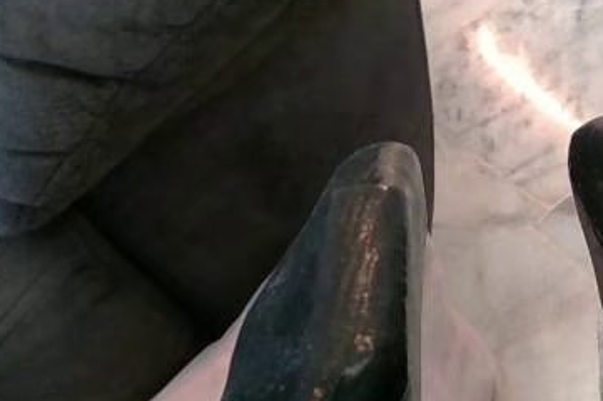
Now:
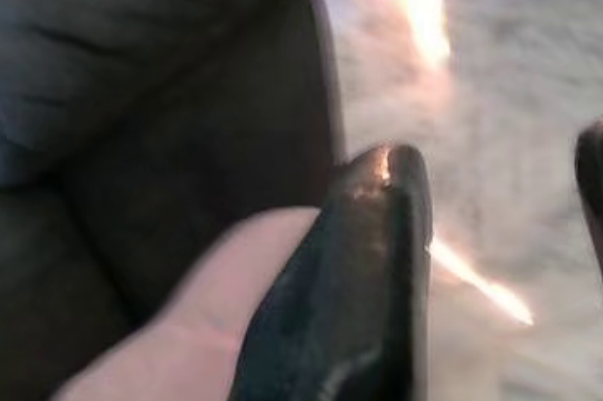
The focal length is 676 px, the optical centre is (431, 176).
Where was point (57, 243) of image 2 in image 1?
[88, 283]
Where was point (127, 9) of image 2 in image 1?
[127, 21]
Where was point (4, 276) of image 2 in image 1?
[30, 330]
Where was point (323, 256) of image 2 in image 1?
on the gripper
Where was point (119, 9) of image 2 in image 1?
[115, 23]
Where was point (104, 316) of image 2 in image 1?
[156, 342]
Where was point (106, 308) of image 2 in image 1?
[157, 333]
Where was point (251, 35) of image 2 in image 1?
[309, 14]
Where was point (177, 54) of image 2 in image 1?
[207, 66]
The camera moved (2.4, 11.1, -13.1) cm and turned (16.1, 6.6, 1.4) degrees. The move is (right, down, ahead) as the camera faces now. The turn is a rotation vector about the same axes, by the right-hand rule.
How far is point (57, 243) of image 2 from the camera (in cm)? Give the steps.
In image 1: (88, 283)
Lens distortion: small
With the camera's turn undone = (88, 283) rotated by (-16.1, -6.6, -1.4) degrees = (-51, 521)
Shift in y = 521 - 243 = 278 px
Pixels from centre = 521 - 176 = 345 px
Depth = (focal length * move down - pixels from centre * move ahead) / shift = (676 * 11.1 - 345 * (-13.1)) / 278 = (7503.6 - (-4519.5)) / 278 = 12023.1 / 278 = 43.2 cm
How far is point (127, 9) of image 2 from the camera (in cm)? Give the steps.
In image 1: (127, 21)
Lens distortion: small
With the camera's turn undone = (127, 21) rotated by (-16.1, -6.6, -1.4) degrees = (35, 219)
Shift in y = 219 - 9 = 210 px
Pixels from centre = 219 - 176 = 43 px
Depth = (focal length * move down - pixels from centre * move ahead) / shift = (676 * 11.1 - 43 * (-13.1)) / 210 = (7503.6 - (-563.3)) / 210 = 8066.9 / 210 = 38.4 cm
